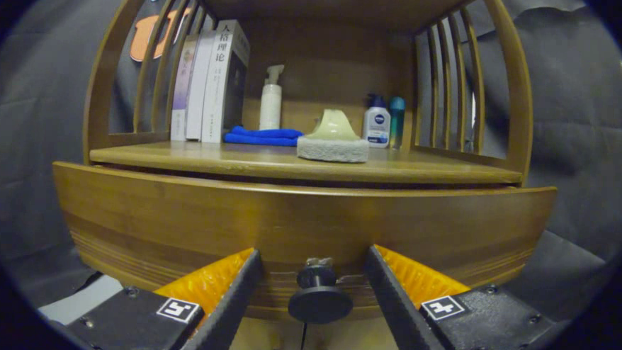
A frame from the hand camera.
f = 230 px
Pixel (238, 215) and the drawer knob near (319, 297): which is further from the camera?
Pixel (238, 215)
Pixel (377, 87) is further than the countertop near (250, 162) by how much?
32.4 centimeters
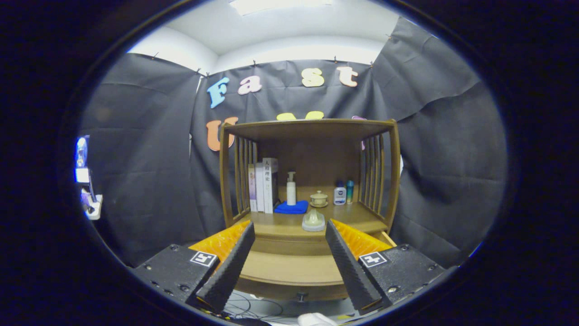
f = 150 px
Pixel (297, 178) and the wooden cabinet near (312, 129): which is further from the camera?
Pixel (297, 178)
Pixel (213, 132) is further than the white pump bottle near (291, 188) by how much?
33.3 centimeters
